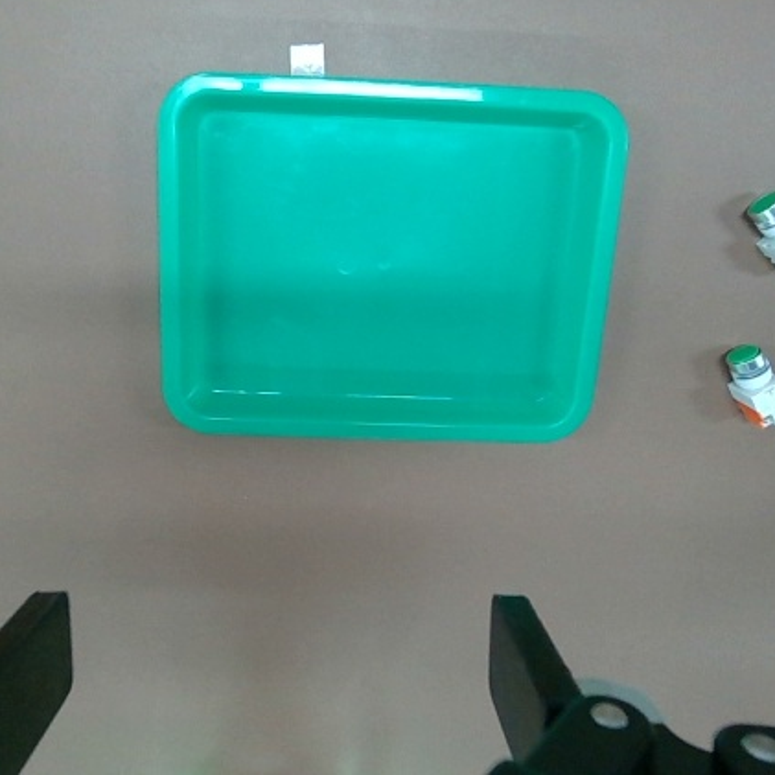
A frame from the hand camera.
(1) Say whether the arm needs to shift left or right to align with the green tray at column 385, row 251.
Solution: right
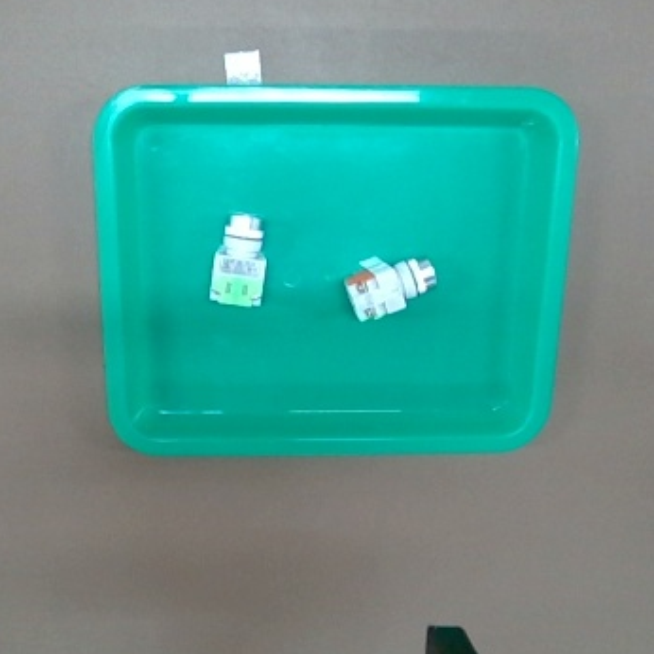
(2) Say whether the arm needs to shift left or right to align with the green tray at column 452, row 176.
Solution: right
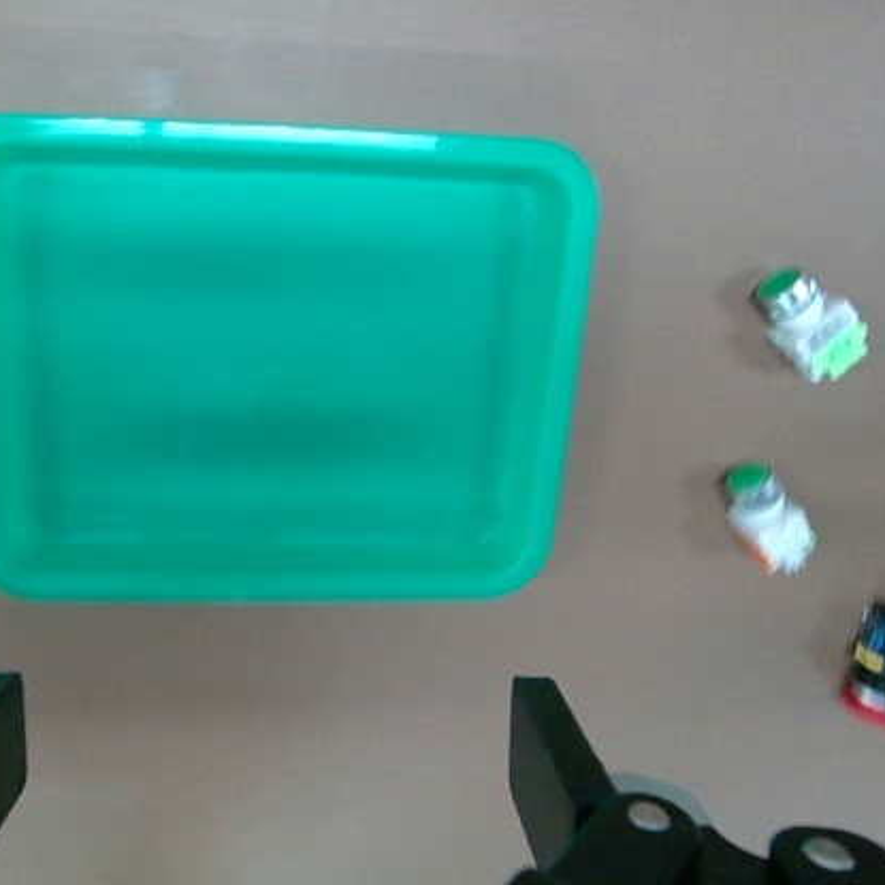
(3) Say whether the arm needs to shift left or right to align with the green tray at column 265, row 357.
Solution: left
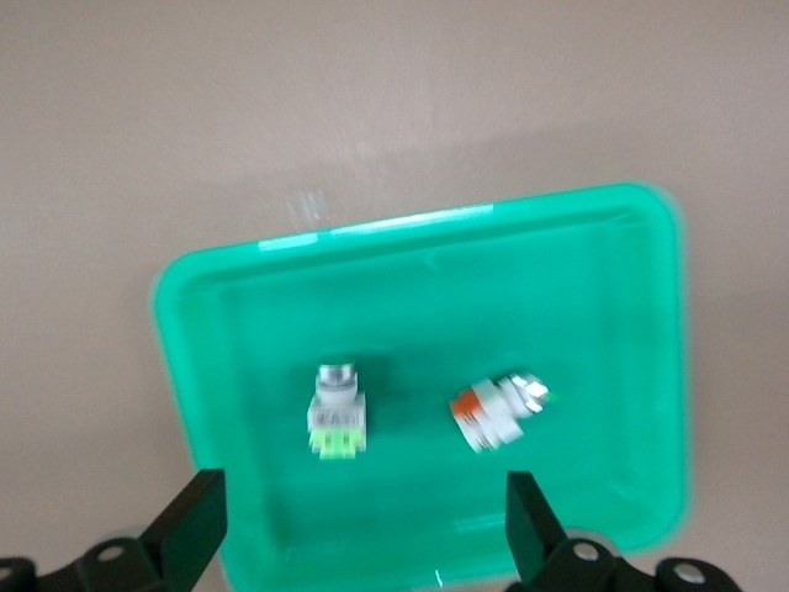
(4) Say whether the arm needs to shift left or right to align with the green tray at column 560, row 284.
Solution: right
